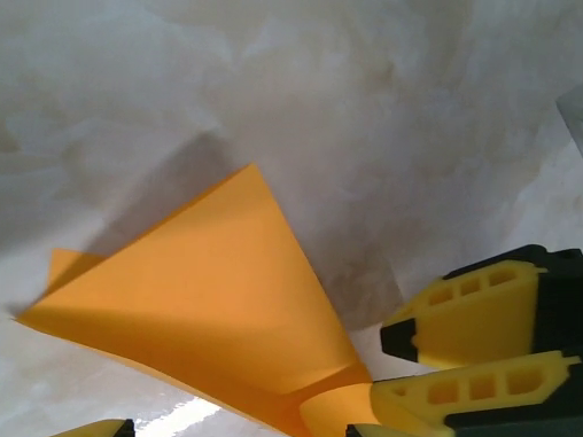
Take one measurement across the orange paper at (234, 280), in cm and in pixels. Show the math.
Actual span ~ 7.8 cm
Opposite edges: (188, 390), (271, 193)
Span in pixels = sqrt((271 - 188)**2 + (390 - 193)**2) = 214 px
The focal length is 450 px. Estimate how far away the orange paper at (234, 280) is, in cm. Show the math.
Depth = focal length * actual span / span in pixels = 450 * 7.8 / 214 = 16.4 cm
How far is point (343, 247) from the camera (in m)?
0.20
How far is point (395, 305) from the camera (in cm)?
21.4
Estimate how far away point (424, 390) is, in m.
0.15
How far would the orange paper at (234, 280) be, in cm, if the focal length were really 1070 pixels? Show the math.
Depth = focal length * actual span / span in pixels = 1070 * 7.8 / 214 = 39.0 cm
